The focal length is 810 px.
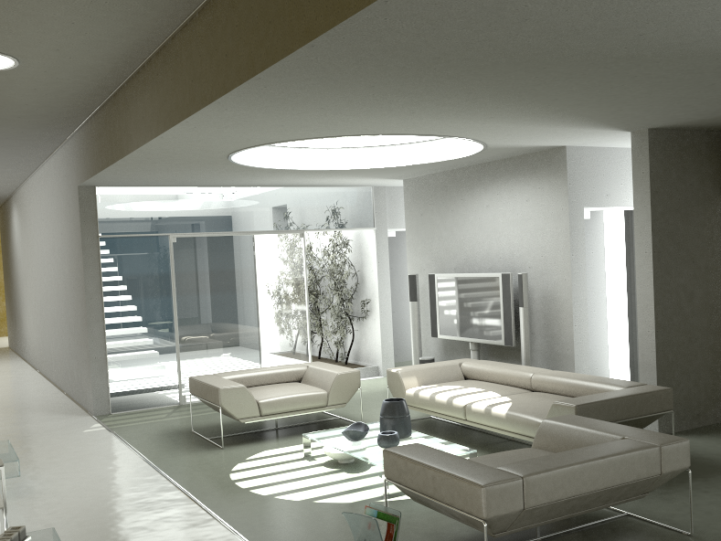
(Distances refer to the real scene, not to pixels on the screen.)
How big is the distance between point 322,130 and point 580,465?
3.33 meters

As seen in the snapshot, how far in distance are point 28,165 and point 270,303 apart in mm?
4493

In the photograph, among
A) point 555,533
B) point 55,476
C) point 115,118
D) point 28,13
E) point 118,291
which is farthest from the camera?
point 118,291

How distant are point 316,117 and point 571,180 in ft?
10.6

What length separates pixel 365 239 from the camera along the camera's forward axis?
11711mm

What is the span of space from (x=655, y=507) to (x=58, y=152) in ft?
28.6

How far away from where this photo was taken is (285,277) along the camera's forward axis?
10.8 m

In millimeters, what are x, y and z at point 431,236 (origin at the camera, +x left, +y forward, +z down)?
(-894, 10132, -428)

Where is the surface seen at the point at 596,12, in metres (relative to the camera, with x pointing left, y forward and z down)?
(-1.01, 3.45, -1.10)

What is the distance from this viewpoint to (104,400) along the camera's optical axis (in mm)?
9720

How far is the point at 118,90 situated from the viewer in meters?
7.33

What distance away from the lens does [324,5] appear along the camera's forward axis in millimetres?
3599

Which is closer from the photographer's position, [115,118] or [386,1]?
[386,1]

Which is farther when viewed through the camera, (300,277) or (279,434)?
(300,277)

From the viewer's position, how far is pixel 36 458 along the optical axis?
7.63m

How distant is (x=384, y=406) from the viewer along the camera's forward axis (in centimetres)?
667

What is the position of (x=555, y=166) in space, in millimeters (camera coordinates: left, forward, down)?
(-1944, 8040, -1036)

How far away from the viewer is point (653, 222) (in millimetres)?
6985

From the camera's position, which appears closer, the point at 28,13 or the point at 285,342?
the point at 28,13

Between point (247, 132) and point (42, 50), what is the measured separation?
5.04 feet

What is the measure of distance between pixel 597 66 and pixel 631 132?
2869 mm

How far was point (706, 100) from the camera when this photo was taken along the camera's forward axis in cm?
568

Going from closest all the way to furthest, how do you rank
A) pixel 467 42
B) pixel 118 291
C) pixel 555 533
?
pixel 467 42, pixel 555 533, pixel 118 291
